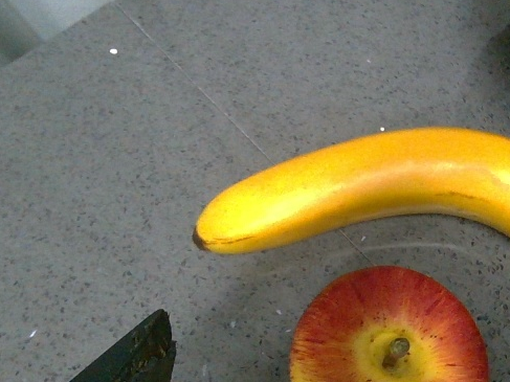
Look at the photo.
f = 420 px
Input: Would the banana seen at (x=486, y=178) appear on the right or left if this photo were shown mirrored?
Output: left
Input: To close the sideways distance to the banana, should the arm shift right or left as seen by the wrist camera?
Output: right
